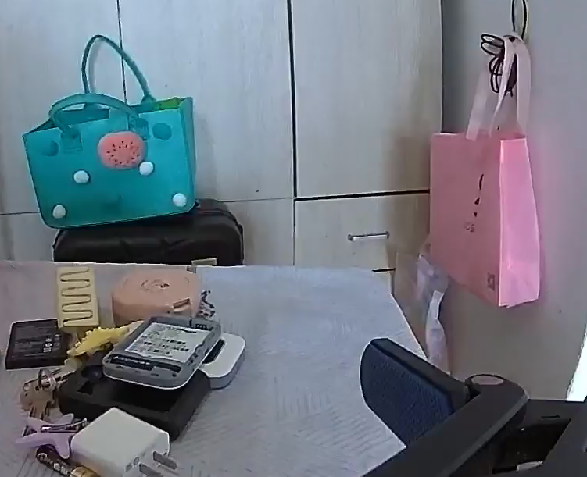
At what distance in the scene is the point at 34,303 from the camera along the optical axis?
0.511 meters

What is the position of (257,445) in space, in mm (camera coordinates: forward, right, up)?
(351, -19, -131)

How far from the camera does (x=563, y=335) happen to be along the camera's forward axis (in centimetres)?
83.3

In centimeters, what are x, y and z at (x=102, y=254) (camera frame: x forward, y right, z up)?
(107.5, -36.7, -3.2)

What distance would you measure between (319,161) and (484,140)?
0.488 metres

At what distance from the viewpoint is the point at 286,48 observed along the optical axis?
1.234m

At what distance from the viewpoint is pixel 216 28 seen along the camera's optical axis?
119.1 cm

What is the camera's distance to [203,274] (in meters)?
0.584

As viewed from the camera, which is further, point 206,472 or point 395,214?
point 395,214

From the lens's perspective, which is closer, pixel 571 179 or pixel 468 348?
pixel 571 179

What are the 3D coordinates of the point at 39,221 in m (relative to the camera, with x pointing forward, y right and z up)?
(1.267, -0.592, 0.038)

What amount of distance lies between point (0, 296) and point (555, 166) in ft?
2.621

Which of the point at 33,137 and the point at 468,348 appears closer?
the point at 33,137

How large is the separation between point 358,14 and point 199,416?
107.9 cm

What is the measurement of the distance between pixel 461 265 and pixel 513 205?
0.621ft

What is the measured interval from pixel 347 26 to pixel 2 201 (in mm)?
896

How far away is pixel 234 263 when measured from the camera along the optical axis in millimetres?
1147

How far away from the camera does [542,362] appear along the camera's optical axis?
89.1cm

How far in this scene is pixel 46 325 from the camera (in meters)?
0.467

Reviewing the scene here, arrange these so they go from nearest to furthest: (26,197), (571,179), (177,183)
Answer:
(571,179), (177,183), (26,197)

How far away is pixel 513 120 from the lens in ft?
3.118

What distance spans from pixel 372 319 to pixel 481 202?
1.781 ft

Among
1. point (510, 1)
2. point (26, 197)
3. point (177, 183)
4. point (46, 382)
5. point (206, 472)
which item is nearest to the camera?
point (206, 472)
